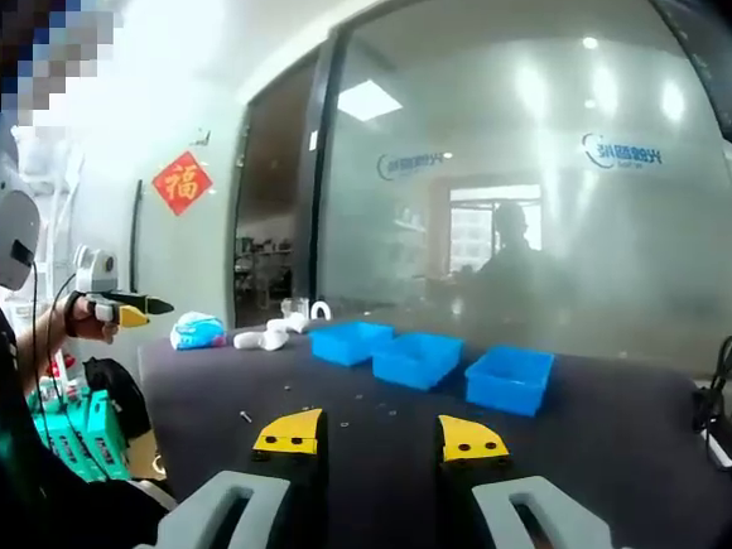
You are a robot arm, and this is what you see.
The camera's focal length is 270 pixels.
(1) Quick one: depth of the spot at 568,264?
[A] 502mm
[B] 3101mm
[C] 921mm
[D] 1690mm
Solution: A
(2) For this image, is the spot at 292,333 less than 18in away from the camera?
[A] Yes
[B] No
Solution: B
